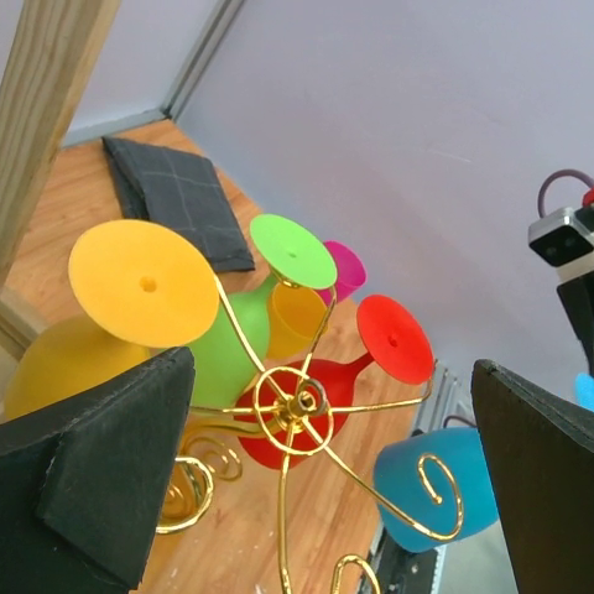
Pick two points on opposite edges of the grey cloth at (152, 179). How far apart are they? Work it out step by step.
True size ≈ 24.0 cm
Edges: (105, 151), (241, 233)
Size in the image = √((241 - 105)² + (233 - 151)²) = 159 px
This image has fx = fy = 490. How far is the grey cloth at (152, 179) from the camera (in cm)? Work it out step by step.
Depth = focal length · true size / size in the image = 490 · 24.0 / 159 = 74.0 cm
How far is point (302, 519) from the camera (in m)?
0.621
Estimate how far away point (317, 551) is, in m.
0.609
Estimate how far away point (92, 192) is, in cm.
69.7
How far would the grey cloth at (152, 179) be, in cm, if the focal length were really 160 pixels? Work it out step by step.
Depth = focal length · true size / size in the image = 160 · 24.0 / 159 = 24.2 cm
